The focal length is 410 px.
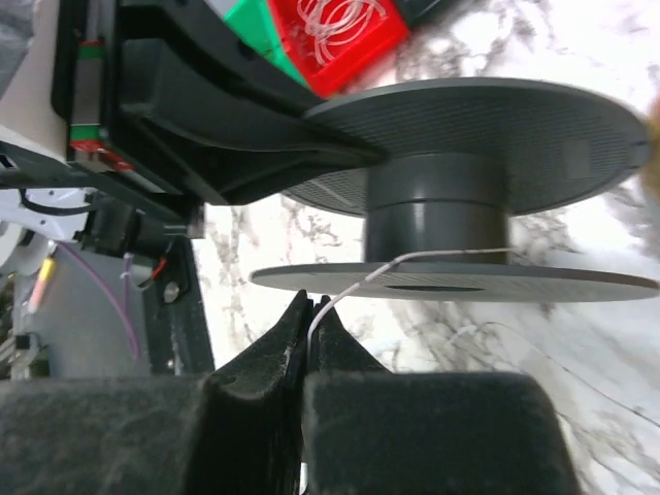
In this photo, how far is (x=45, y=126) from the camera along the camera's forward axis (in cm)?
10.0

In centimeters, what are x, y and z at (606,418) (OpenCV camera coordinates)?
(19.8, 12.1, 28.8)

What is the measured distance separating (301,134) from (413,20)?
1.097 feet

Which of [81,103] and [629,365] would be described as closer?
[81,103]

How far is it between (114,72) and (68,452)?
106mm

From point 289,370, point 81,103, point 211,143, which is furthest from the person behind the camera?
point 211,143

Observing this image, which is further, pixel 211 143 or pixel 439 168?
pixel 439 168

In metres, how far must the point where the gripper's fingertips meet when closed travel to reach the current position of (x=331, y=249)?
0.306

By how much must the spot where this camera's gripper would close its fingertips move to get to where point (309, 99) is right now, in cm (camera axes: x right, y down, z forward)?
(-0.4, -8.2, 1.7)

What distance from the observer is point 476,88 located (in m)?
0.140

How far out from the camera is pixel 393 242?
0.651 feet

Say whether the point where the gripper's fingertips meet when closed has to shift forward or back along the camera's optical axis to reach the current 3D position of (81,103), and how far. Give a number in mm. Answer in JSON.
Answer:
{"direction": "back", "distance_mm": 46}

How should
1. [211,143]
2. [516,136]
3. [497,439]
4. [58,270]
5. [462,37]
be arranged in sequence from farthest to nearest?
[58,270]
[462,37]
[516,136]
[211,143]
[497,439]

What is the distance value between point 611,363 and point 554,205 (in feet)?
0.452

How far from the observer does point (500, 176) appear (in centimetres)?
19.9

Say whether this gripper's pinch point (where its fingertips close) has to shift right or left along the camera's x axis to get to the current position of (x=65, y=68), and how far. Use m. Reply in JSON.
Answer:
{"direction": "left", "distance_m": 0.064}

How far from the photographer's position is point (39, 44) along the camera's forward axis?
97 mm

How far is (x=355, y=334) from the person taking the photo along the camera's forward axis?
0.415 m

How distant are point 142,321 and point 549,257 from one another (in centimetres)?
56.3

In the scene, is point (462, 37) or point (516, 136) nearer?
point (516, 136)

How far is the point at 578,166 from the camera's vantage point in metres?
0.194

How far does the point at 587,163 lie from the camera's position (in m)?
0.190

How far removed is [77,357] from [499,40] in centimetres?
80.3

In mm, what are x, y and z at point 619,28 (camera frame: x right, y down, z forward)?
(241, -187, 337)

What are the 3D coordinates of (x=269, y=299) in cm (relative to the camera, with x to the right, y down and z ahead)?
(-7.7, 5.9, 48.9)

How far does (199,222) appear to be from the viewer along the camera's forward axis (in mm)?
184

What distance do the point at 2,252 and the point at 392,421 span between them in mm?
1074
